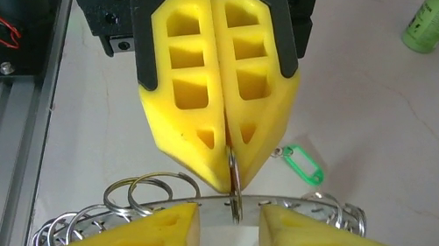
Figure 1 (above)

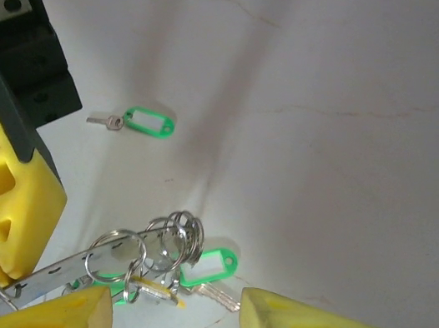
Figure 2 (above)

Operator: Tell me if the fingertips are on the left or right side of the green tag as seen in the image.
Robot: right
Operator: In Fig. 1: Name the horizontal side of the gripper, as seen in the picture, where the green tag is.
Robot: right
